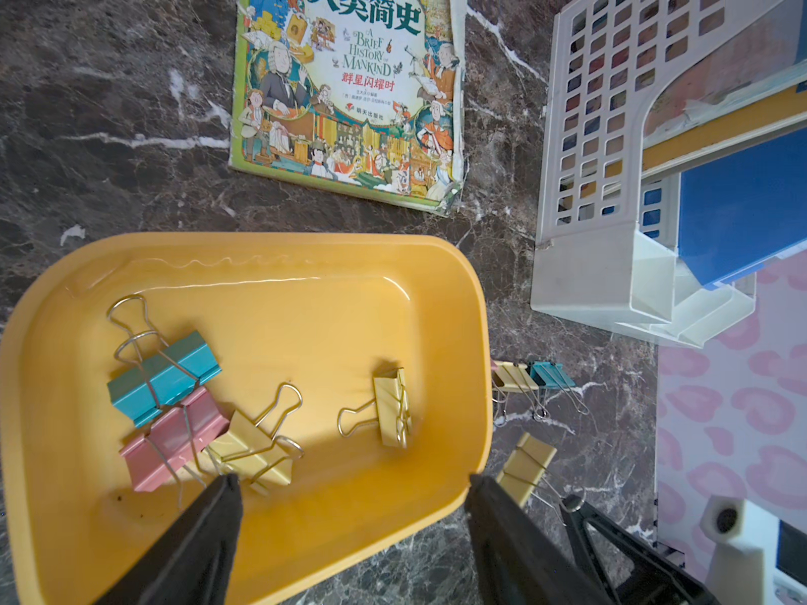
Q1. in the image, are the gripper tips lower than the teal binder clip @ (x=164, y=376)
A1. Yes.

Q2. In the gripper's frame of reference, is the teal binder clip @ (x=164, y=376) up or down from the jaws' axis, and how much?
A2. Down: 1.0 inches.

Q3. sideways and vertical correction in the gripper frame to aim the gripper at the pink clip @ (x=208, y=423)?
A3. Left: 3.1 inches, down: 1.9 inches.

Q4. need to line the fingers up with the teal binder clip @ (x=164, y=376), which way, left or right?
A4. Left.

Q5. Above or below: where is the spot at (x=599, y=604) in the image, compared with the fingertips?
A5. Below.

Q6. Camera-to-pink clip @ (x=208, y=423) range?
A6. 7.2 inches.

